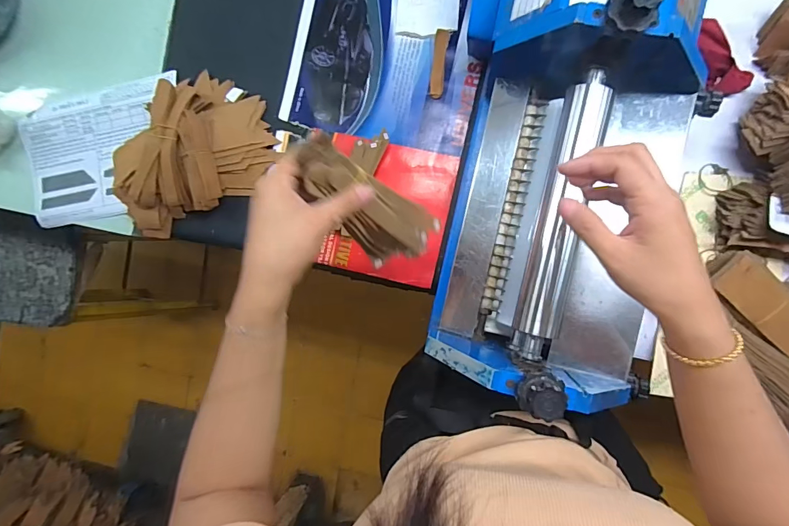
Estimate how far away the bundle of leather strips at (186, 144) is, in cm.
62.1
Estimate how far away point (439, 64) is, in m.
0.605
